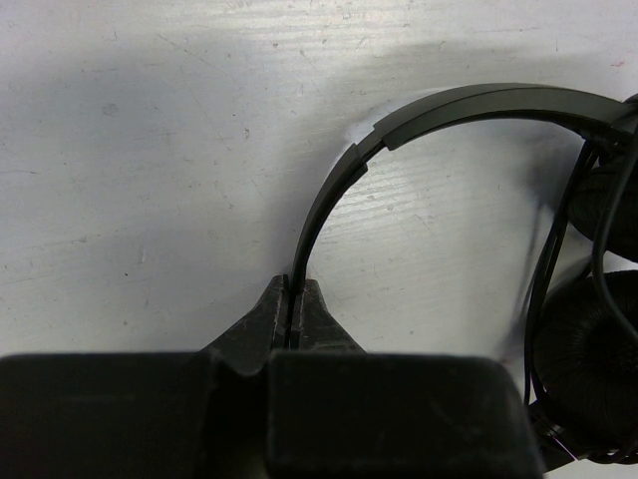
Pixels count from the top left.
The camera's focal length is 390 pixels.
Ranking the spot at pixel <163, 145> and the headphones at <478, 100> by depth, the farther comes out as the spot at pixel <163, 145>.
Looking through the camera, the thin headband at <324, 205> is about 11.8 centimetres away.
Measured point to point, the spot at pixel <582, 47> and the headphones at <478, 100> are 7.5 centimetres apart.
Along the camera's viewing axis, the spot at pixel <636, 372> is 14.7 centimetres out.
